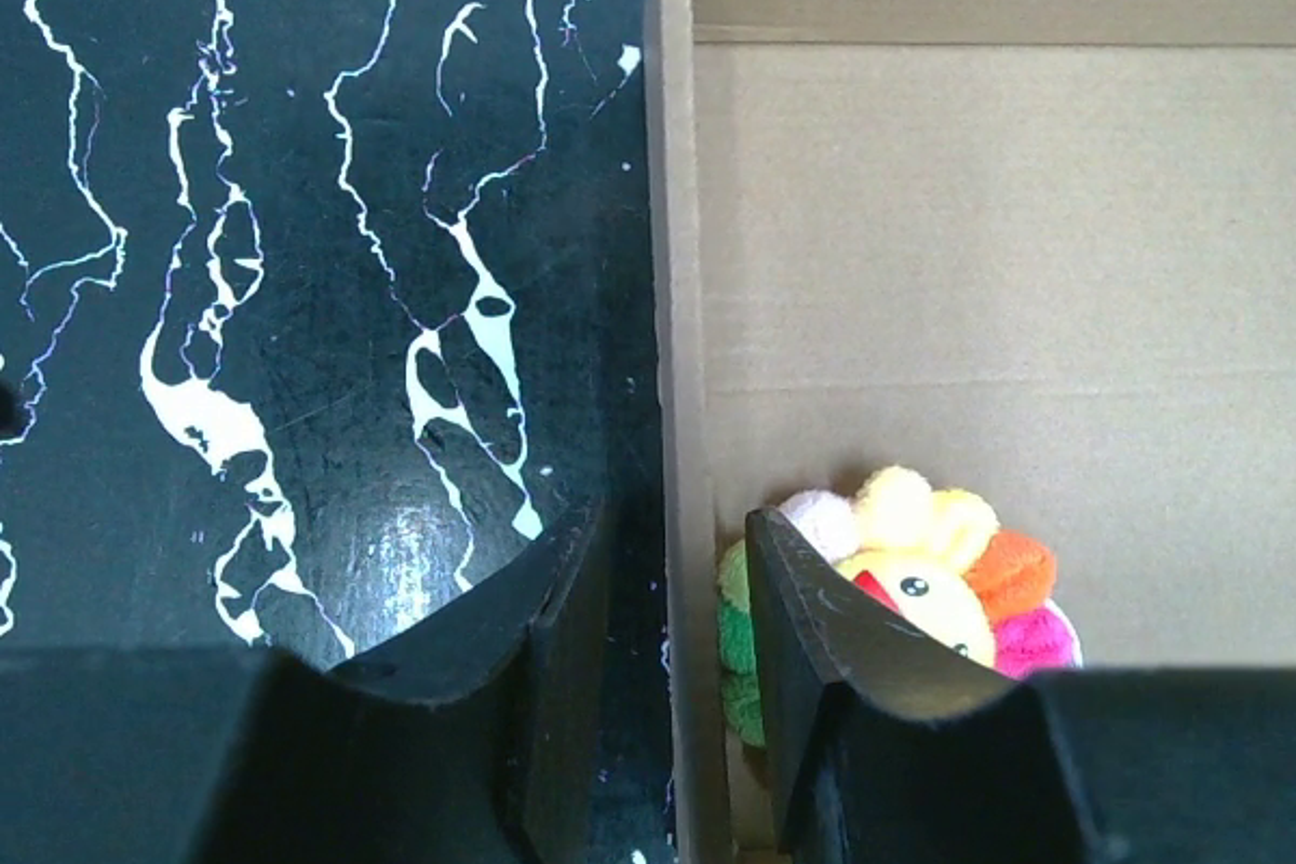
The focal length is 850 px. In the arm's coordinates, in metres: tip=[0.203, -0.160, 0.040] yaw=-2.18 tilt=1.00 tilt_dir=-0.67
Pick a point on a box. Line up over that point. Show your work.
Box: at (1020, 160)
Going straight down, the gripper lands at: (683, 525)
Error right in the picture: about 0.078 m
Error up in the picture: about 0.085 m
Picture right, in the arm's axes = (cos(yaw), sin(yaw)) = (cos(-2.18), sin(-2.18)) = (-0.572, -0.820)
Picture up, in the arm's axes = (-sin(yaw), cos(yaw)) = (0.820, -0.572)
Move = error right * picture right + error up * picture up = 0.078 * (-0.572, -0.820) + 0.085 * (0.820, -0.572) = (0.025, -0.113) m
Goal = tip + move = (0.203, -0.160) + (0.025, -0.113) = (0.228, -0.273) m
Distance to move = sqrt(0.025^2 + (-0.113)^2) = 0.116 m
Already lined up (within 0.02 m)? 0.116 >= 0.02, so no
